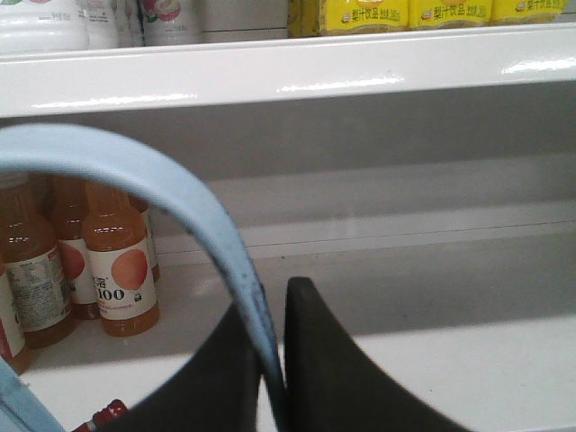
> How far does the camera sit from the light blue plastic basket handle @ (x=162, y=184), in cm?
About 8.7 centimeters.
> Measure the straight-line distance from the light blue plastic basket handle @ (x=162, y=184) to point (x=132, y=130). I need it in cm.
About 53.0 centimeters.
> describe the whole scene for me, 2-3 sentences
A wrist or hand-held camera looks at white shelving that is mostly empty in the middle. Amber-coloured bottles with fruit labels stand on the left, and yellow packages and white containers sit on the shelf above. A light blue curved band crosses the left side in front, with dark gripper parts at the bottom.
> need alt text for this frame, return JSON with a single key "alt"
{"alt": "White store shelves with drinks, seen past a curved light blue band and a dark gripper"}
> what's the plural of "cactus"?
cacti or cactuses
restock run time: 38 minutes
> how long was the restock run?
38 minutes
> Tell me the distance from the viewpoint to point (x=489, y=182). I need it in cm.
About 65.3 centimeters.
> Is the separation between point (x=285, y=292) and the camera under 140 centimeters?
Yes.
